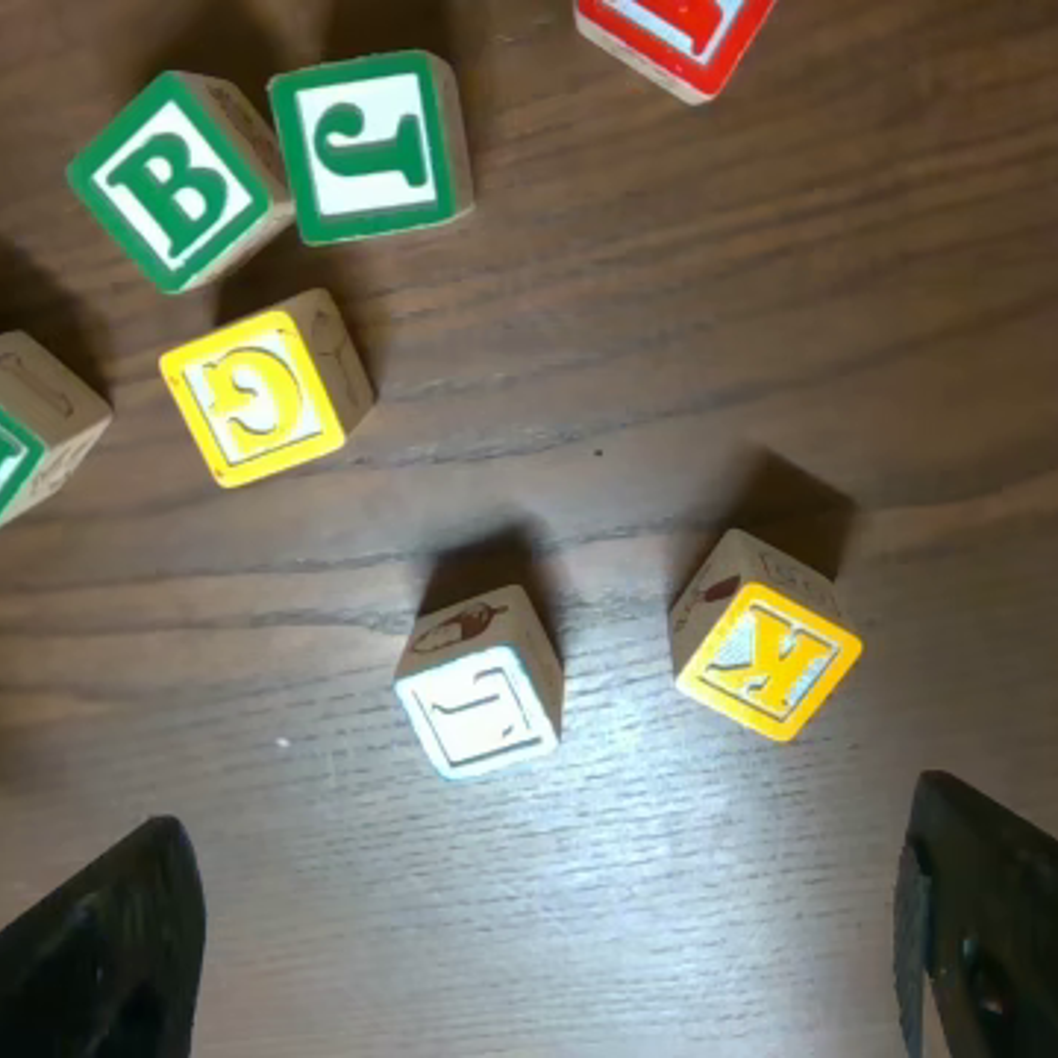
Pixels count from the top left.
Operator: please estimate depth for the yellow block at x=771, y=662
Use a full sentence.
Robot: From the lens, the yellow block at x=771, y=662 is about 8.1 inches away.
Operator: Please check if the yellow block at x=771, y=662's width goes beyond 2 inches. Yes or no?
Robot: No
